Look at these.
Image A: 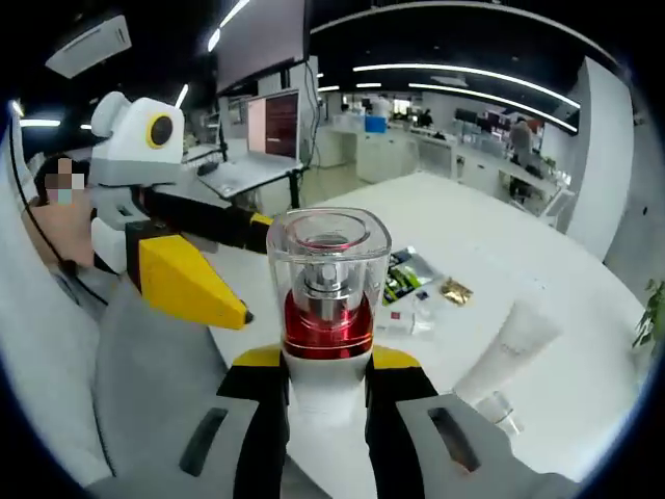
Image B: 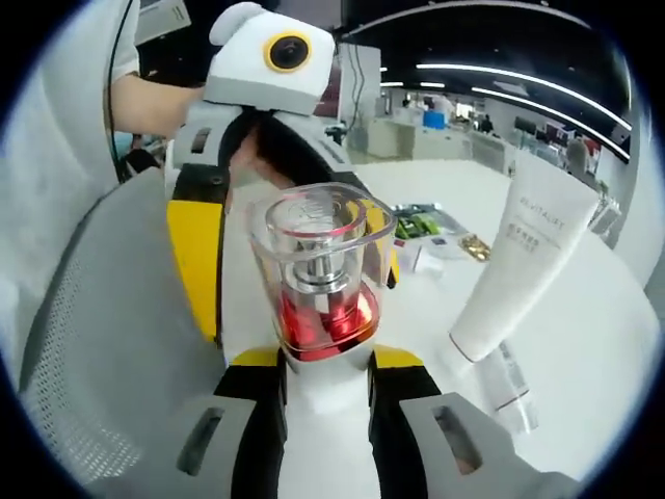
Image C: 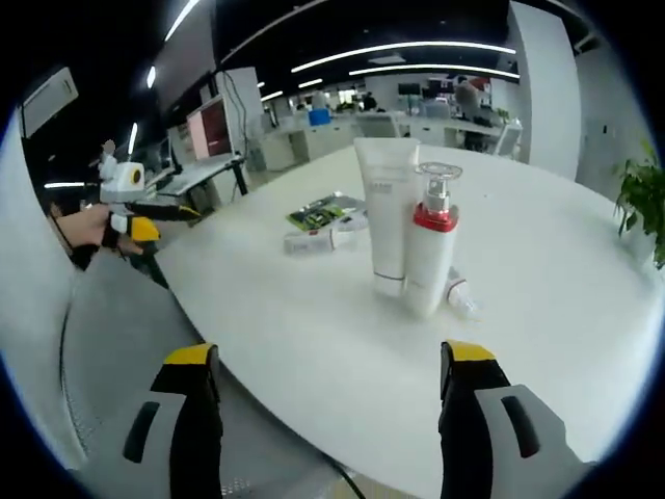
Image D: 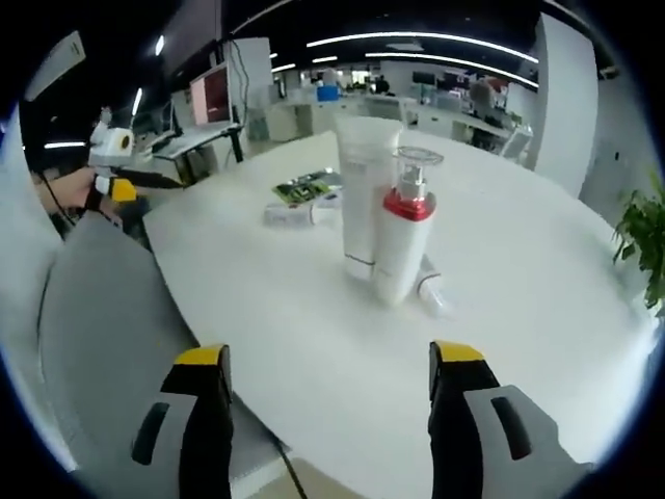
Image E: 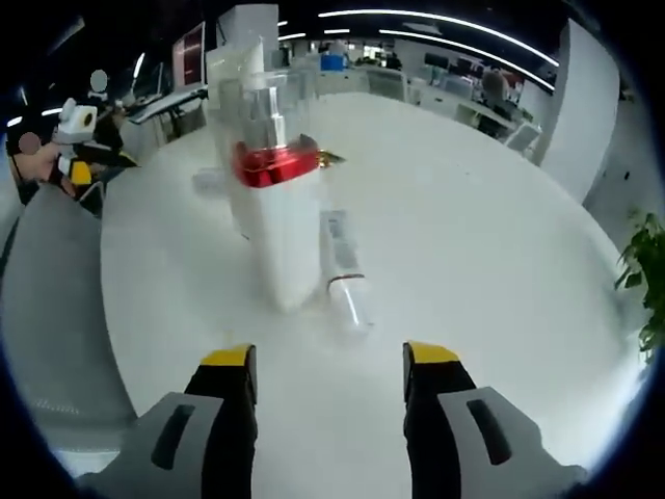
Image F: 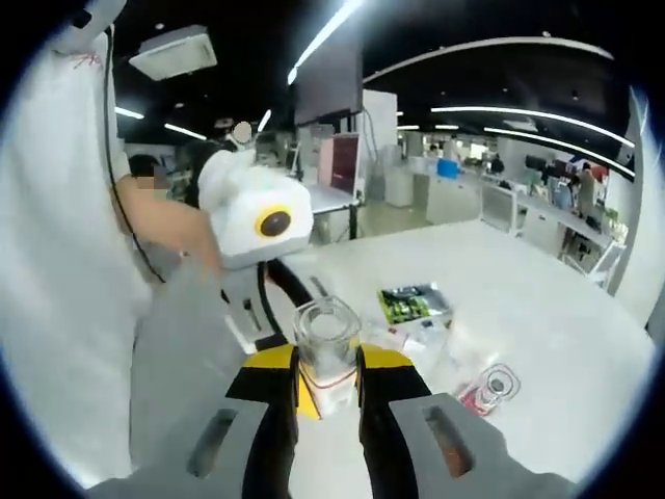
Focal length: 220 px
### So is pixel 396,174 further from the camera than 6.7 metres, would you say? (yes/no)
No

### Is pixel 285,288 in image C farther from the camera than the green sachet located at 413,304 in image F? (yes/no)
No

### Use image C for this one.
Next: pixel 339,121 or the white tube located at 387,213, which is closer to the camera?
The white tube located at 387,213

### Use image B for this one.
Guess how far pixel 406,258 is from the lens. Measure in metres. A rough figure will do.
0.3 metres

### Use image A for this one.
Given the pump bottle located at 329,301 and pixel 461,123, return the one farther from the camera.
Pixel 461,123

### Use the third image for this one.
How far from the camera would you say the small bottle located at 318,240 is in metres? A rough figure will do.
0.4 metres

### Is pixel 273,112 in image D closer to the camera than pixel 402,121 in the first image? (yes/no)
Yes

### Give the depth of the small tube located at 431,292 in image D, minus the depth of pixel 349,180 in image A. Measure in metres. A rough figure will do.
-2.9 metres

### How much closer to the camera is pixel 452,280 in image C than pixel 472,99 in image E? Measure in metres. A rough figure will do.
1.9 metres

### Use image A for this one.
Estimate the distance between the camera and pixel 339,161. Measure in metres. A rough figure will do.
3.7 metres

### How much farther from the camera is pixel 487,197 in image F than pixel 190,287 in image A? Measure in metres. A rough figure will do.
1.5 metres

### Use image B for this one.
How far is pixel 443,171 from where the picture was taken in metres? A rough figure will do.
0.7 metres

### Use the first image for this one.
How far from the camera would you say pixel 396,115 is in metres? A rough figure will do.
4.7 metres

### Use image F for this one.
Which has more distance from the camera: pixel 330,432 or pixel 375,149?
Pixel 375,149

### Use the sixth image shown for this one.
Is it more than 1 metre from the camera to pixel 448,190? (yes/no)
Yes

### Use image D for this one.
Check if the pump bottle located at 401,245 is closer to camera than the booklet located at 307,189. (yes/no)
Yes

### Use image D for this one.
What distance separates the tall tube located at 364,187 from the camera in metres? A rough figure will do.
0.2 metres

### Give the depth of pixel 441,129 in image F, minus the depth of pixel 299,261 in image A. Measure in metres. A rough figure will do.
4.3 metres

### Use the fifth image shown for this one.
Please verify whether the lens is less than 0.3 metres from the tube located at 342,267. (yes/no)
Yes

